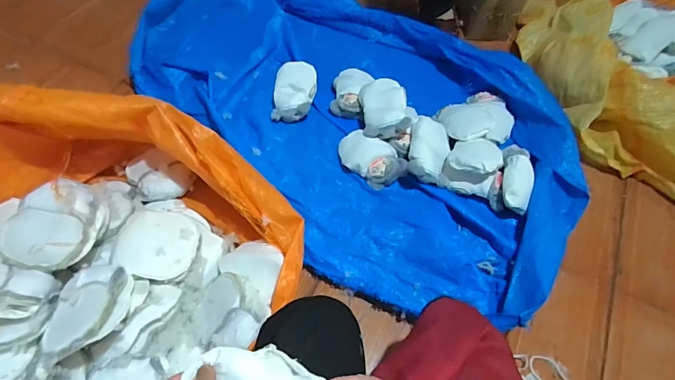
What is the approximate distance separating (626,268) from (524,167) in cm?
32.3

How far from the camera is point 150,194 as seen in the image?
92.1cm

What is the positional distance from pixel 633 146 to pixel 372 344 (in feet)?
2.686

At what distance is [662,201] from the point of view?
0.981 meters

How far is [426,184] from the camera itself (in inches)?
39.33

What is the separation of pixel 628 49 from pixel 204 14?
4.094 ft

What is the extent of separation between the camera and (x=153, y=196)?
36.26 inches

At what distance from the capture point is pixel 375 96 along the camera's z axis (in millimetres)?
1032

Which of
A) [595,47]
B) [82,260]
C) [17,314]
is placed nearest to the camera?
[17,314]

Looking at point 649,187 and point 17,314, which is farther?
point 649,187

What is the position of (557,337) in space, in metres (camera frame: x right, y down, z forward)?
(0.462, 0.310, 0.846)

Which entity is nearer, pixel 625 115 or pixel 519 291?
pixel 519 291

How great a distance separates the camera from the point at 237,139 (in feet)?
3.494

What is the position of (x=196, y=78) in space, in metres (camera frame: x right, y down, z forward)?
(-0.401, -0.316, 1.145)

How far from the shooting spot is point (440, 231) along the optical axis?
0.921 m

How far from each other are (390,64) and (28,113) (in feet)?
2.947

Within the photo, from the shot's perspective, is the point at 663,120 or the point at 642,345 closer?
the point at 642,345

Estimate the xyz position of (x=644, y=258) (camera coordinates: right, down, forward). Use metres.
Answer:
(0.700, 0.156, 0.918)

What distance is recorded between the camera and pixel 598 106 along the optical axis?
3.231 ft

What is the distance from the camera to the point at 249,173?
33.45 inches

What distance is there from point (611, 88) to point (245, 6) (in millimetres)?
1086

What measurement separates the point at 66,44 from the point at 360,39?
90.1 centimetres

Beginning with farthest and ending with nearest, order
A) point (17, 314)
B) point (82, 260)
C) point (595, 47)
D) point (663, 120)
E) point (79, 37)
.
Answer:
point (79, 37)
point (595, 47)
point (663, 120)
point (82, 260)
point (17, 314)
